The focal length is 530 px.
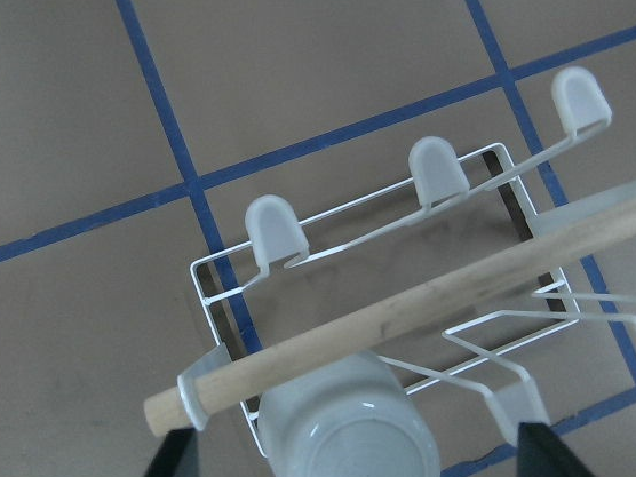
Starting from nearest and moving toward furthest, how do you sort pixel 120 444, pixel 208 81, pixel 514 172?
pixel 514 172, pixel 120 444, pixel 208 81

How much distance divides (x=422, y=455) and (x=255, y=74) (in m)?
0.277

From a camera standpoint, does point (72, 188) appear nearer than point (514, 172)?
No

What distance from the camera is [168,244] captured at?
0.354 m

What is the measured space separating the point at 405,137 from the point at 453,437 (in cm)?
20.6

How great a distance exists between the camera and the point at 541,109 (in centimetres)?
38.5

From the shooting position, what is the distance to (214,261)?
0.352 meters

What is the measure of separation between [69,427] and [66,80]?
23.0 cm

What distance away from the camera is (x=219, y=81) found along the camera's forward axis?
371 mm

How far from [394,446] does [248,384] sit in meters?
0.059

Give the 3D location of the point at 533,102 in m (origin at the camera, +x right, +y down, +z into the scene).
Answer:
(0.155, -0.098, 0.385)

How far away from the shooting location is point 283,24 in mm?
380

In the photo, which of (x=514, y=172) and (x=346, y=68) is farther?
(x=346, y=68)

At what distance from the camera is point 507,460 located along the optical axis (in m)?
0.351

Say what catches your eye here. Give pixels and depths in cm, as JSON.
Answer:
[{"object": "wooden dowel", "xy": [427, 303], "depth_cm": 18.4}]

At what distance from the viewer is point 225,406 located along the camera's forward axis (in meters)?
0.177

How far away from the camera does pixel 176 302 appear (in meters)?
0.349

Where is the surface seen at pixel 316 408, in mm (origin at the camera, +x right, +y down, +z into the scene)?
(-1, 63, 196)
